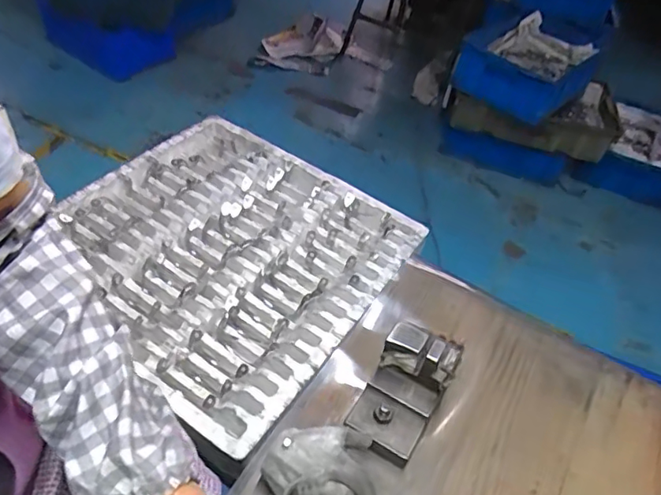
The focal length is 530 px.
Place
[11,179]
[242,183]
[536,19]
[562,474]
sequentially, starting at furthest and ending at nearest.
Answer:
[536,19] > [242,183] > [562,474] > [11,179]

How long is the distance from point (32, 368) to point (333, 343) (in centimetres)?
49.4

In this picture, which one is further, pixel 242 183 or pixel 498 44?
pixel 498 44

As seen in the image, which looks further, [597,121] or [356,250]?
[597,121]

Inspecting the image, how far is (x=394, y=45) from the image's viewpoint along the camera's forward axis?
8.149 ft

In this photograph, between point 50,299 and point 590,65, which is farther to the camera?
point 590,65

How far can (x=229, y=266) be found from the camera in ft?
2.914

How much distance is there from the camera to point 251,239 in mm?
945

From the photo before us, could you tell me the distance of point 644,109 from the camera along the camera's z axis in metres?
2.268

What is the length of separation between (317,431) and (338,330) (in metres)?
0.406

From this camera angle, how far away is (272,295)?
90.1 centimetres

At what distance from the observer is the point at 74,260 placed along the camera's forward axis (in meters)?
0.389

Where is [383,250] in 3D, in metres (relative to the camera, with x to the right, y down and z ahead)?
(0.097, 0.005, 0.970)

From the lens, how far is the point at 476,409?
1.636ft

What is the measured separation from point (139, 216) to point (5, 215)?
632 mm

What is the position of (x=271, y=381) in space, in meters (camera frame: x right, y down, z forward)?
(-0.083, 0.190, 0.753)

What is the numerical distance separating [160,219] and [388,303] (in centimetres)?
52.2

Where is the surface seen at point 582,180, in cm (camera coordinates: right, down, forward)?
(109.2, -28.9, 231.2)

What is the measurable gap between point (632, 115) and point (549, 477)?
89.99 inches

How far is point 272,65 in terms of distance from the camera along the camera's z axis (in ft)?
7.921

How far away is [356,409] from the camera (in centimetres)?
47.8

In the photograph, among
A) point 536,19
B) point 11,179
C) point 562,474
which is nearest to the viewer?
point 11,179

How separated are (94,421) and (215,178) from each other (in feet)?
2.431
